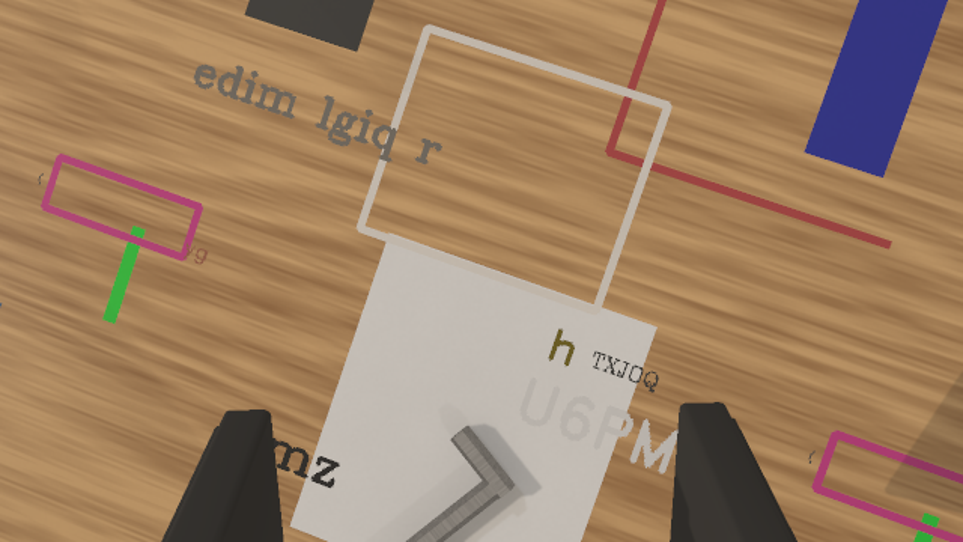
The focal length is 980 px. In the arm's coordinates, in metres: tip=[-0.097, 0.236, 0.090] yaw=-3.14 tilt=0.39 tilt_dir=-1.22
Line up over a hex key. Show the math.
Hex key: pixel (474, 497)
Where the gripper would land: (520, 412)
Gap right in the picture ≈ -0.009 m
Gap up in the picture ≈ -0.016 m
Picture right, in the arm's axes = (cos(yaw), sin(yaw)) = (cos(-3.14), sin(-3.14)) = (-1.000, -0.002)
Picture up, in the arm's axes = (-sin(yaw), cos(yaw)) = (0.002, -1.000)
Move = gap right * picture right + gap up * picture up = -0.009 * (-1.000, -0.002) + (-0.016) * (0.002, -1.000) = (0.009, 0.016) m
Target = tip + move = (-0.097, 0.236) + (0.009, 0.016) = (-0.088, 0.252) m
Distance to move = sqrt(0.009^2 + 0.016^2) = 0.018 m
Lined up before the move (within 0.02 m)? 0.018 < 0.02, so yes
